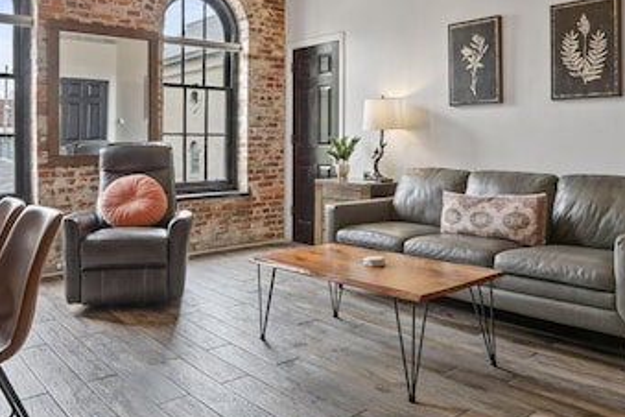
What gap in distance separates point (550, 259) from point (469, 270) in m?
0.53

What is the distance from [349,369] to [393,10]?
11.5 ft

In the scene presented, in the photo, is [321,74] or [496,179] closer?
[496,179]

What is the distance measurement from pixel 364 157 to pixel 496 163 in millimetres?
1410

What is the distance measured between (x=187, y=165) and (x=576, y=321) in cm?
401

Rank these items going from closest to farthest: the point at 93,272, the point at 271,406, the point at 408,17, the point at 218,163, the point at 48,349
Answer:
the point at 271,406
the point at 48,349
the point at 93,272
the point at 408,17
the point at 218,163

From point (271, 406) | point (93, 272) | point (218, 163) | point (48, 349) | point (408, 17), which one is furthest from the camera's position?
point (218, 163)

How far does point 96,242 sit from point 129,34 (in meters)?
2.22

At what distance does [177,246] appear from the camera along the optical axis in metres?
3.99

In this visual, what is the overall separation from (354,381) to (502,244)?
141 centimetres

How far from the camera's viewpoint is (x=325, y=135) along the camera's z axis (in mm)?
5961

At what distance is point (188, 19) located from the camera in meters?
5.75

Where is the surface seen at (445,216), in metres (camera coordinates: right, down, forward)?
(0.93, 0.05, 4.11)

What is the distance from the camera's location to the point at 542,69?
418cm

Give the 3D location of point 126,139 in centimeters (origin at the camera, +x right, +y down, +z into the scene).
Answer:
(-170, -64, 524)

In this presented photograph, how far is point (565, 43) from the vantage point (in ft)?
13.2

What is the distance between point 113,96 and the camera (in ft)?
16.8

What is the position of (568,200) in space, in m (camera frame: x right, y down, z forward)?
(1.66, -0.06, 3.78)

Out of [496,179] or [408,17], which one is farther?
[408,17]

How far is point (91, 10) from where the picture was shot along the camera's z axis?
4.88 metres

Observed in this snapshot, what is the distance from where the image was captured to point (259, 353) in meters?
3.12

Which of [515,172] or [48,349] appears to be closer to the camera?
[48,349]

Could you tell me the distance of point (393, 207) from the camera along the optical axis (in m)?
4.69
